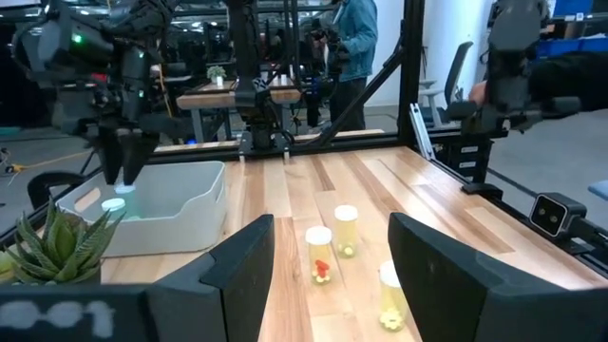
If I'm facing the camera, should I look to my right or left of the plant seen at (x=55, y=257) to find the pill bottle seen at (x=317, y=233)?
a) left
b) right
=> a)
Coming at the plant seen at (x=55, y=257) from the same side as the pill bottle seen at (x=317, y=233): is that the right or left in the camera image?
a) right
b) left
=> a)
